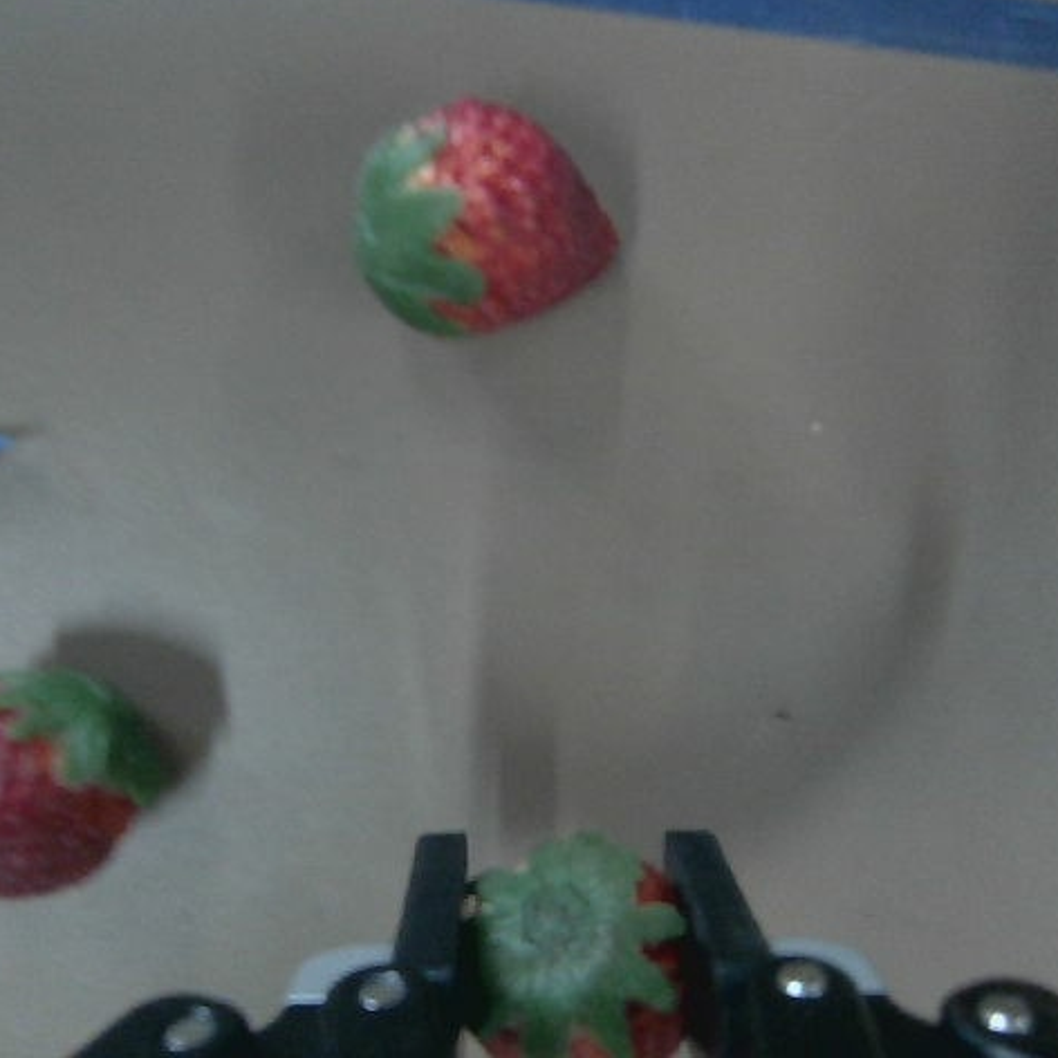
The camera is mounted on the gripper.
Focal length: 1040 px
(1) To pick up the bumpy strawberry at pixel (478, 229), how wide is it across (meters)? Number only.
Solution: 0.031
